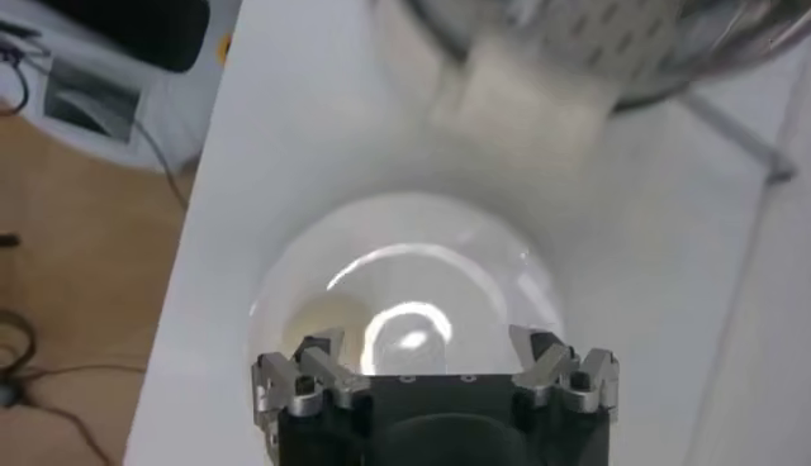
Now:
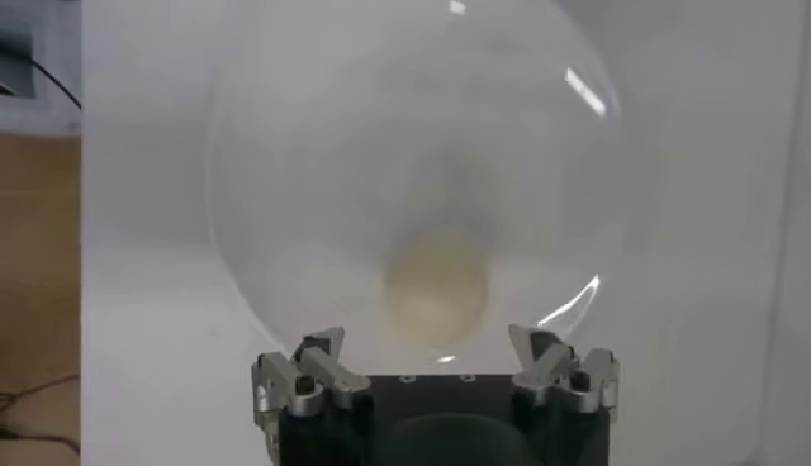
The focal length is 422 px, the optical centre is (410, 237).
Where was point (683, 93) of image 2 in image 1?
[624, 313]
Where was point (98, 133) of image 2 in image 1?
[181, 275]
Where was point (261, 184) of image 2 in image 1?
[284, 332]
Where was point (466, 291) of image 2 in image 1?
hidden
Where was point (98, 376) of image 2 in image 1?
[139, 443]
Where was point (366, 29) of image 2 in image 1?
[384, 235]
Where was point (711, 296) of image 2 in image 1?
out of view
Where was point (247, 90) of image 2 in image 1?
[289, 268]
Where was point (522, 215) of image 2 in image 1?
hidden
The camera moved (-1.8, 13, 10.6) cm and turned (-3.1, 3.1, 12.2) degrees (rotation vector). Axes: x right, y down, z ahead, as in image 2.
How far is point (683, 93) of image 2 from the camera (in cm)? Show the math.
Match in image 1: (624, 313)
Lens distortion: small
Without the rotation = (624, 313) rotated by (3.1, -3.1, -12.2) degrees = (604, 245)
Parallax in y = 245 - 93 = 152 px
Pixels from centre = 245 - 237 = 8 px
Depth = (focal length * move down - pixels from centre * move ahead) / parallax = (422 * 13 - 8 * 10.6) / 152 = (5486 - 84.8) / 152 = 5401.2 / 152 = 35.5 cm
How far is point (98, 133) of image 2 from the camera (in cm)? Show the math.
Match in image 1: (181, 275)
Lens distortion: small
Without the rotation = (181, 275) rotated by (3.1, -3.1, -12.2) degrees = (164, 304)
Parallax in y = 304 - 133 = 171 px
Pixels from centre = 304 - 237 = 67 px
Depth = (focal length * move down - pixels from centre * move ahead) / parallax = (422 * 13 - 67 * 10.6) / 171 = (5486 - 710.2) / 171 = 4775.8 / 171 = 27.9 cm
